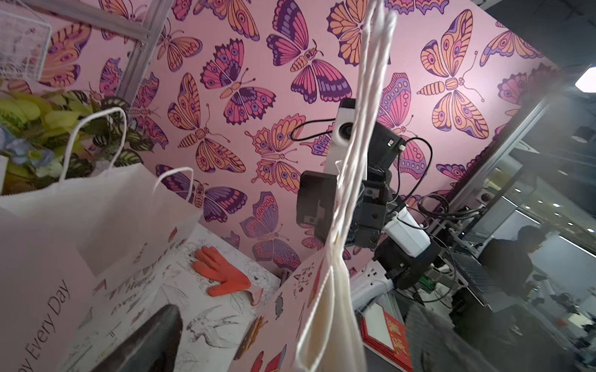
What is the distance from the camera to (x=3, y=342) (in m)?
0.304

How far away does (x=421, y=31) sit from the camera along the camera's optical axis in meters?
0.645

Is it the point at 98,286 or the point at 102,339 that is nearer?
the point at 98,286

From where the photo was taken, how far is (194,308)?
60.0 cm

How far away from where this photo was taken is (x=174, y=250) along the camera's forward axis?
1.431 ft

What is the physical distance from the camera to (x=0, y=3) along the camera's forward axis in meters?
0.400

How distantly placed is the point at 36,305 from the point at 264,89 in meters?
0.621

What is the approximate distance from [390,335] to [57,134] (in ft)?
3.374

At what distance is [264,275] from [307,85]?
1.833 feet

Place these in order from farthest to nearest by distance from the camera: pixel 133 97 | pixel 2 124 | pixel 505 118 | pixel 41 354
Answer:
pixel 133 97
pixel 505 118
pixel 2 124
pixel 41 354

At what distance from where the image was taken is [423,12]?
632 mm

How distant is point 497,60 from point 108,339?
995mm

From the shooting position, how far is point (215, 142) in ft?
2.593

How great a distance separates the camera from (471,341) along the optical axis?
1.546m

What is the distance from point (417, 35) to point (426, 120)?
209mm

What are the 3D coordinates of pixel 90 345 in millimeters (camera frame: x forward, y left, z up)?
(350, 281, -202)

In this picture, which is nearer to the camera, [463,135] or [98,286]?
[98,286]

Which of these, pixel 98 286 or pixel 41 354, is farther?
pixel 41 354

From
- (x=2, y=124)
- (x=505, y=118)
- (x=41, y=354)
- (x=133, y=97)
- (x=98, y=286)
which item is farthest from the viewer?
(x=133, y=97)

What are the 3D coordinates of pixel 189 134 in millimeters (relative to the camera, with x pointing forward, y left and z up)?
(793, 342, 154)

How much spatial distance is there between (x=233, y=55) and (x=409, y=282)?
0.708 m

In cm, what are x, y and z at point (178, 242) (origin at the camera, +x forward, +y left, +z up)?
(43.0, 20.1, -8.7)

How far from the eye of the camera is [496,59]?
642 millimetres
